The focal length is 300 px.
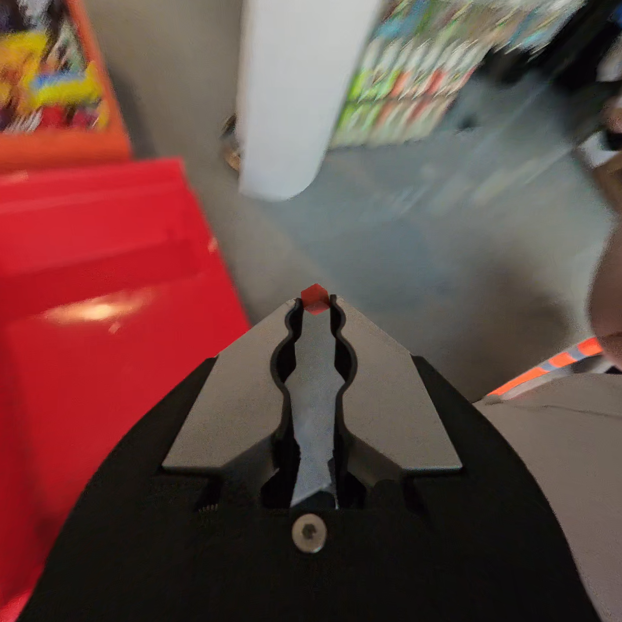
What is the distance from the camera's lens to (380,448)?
0.065 meters

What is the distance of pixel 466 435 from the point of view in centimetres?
6.8

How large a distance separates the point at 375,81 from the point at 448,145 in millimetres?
180

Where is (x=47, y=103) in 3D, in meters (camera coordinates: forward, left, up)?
(0.323, 0.269, 0.209)

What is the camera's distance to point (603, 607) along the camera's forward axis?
14.0 cm

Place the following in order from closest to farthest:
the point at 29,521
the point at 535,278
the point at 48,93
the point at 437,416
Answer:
the point at 437,416 → the point at 29,521 → the point at 48,93 → the point at 535,278

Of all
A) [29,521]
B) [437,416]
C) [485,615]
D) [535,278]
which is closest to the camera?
[485,615]

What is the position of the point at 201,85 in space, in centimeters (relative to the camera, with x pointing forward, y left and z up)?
(46.6, 16.3, 33.2)

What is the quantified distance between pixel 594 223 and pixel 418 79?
0.470m

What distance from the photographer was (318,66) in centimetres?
26.0

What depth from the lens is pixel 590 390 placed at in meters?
0.255

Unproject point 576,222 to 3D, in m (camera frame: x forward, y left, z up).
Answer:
(0.605, -0.544, 0.177)

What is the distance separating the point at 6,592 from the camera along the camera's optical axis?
19.2cm

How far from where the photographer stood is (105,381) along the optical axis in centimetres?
28.8

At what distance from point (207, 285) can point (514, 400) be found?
370mm

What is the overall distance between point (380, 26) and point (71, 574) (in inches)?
19.53

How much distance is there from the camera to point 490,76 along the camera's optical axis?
2.282ft

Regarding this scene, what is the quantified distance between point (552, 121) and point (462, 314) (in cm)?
64.6

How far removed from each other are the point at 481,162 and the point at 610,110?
1.077 feet

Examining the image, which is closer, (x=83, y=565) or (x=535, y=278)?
(x=83, y=565)

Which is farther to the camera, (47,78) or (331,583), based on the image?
(47,78)

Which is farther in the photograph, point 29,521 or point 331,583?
point 29,521

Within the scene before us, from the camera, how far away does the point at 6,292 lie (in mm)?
296
